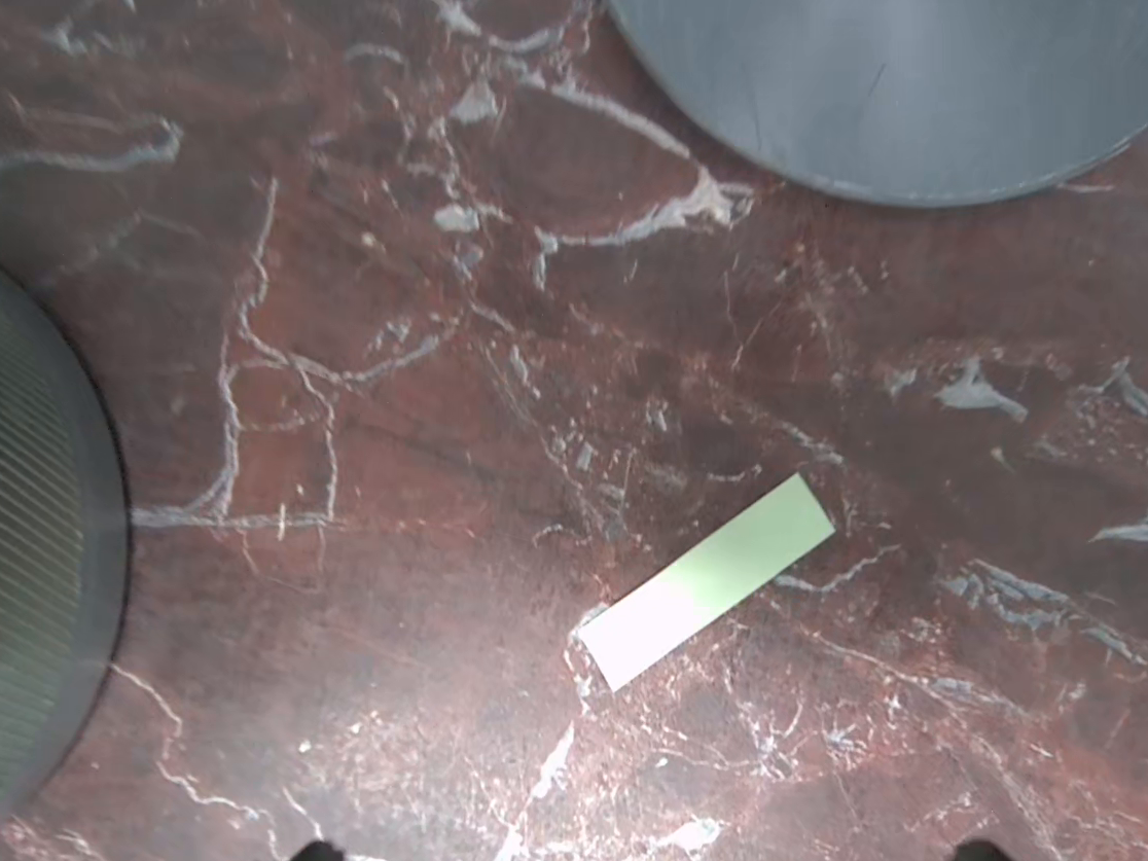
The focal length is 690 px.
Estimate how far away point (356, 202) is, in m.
0.203
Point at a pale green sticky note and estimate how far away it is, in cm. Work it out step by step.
Position in the image: (780, 528)
Edges: (596, 660), (817, 502)
Apparent size = sqrt((817 - 596)^2 + (660 - 502)^2) = 272 px
True size: about 7.6 cm
Depth = focal length * true size / apparent size = 690 * 7.6 / 272 = 19.3 cm
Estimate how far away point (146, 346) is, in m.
0.204
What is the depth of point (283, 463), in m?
0.202
